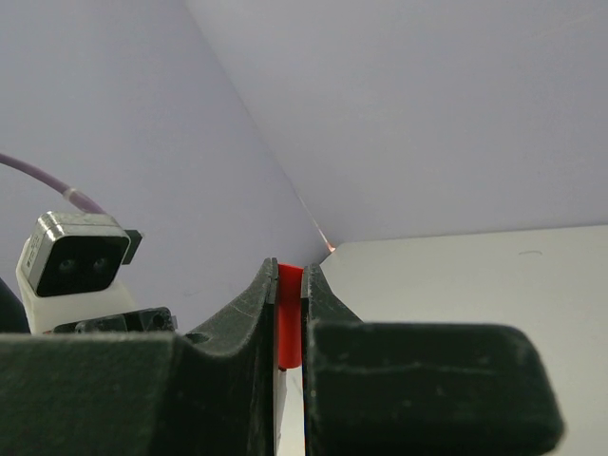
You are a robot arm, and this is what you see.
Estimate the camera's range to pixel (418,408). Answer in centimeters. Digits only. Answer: 3.0
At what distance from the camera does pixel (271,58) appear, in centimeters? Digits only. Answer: 78.9
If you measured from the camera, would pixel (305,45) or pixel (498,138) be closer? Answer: pixel (498,138)
